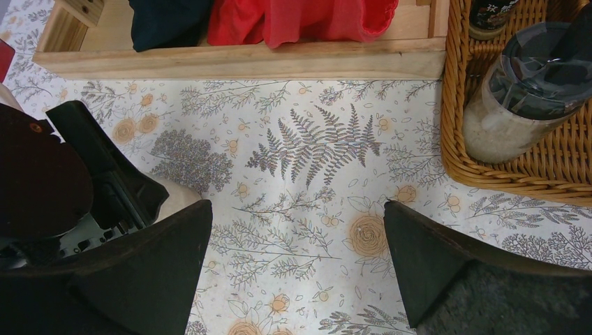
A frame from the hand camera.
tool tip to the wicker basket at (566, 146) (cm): 28
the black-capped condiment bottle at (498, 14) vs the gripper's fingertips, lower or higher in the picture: higher
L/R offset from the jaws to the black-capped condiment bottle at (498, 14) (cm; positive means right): +19
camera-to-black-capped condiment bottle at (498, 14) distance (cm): 29
